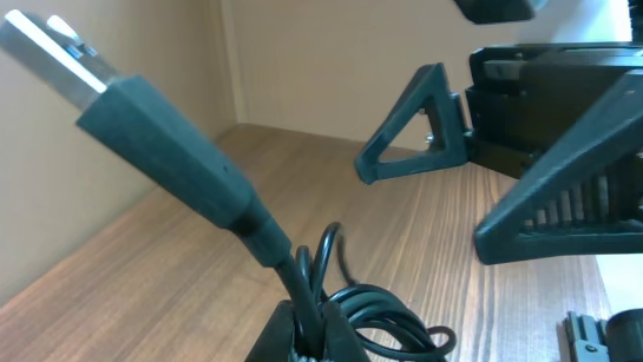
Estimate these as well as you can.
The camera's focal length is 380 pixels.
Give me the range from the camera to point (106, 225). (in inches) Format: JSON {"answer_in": 26.9}
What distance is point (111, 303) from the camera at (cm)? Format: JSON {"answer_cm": 53.7}
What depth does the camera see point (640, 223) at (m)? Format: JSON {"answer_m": 0.139}
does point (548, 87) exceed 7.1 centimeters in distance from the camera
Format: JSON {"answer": true}
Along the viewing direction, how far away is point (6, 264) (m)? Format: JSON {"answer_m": 0.547}
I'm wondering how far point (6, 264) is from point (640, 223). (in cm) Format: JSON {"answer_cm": 71.8}
